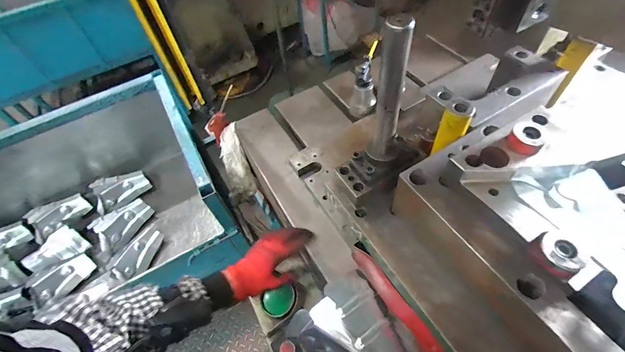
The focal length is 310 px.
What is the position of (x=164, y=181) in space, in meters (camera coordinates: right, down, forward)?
(-0.611, 0.025, 1.282)

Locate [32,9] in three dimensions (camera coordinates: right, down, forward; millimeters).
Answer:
(-1200, -714, 1330)

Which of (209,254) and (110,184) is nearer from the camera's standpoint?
(209,254)

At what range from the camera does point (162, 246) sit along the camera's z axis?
44.57 inches

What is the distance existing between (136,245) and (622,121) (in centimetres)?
138.9

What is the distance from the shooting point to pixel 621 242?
36.3cm

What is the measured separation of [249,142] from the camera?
0.868 meters

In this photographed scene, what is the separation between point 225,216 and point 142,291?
0.488m

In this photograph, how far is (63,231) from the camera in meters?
1.152

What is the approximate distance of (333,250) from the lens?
0.704 m

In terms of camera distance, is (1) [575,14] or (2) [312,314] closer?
(1) [575,14]

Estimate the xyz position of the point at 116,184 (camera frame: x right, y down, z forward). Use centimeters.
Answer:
(-76.8, 3.1, 121.5)

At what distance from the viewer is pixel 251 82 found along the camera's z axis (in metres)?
2.820

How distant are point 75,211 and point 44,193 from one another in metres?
0.162

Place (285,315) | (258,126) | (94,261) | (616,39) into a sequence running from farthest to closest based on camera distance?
1. (94,261)
2. (258,126)
3. (285,315)
4. (616,39)

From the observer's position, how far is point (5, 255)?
1149mm

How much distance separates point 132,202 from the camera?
3.925ft

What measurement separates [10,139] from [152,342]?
1.034 m

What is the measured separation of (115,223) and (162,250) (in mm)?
207

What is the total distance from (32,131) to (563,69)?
1444 millimetres

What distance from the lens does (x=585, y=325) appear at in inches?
12.63

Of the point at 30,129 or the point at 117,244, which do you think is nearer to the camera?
the point at 30,129

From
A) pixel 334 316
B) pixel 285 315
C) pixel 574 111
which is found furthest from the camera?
pixel 574 111
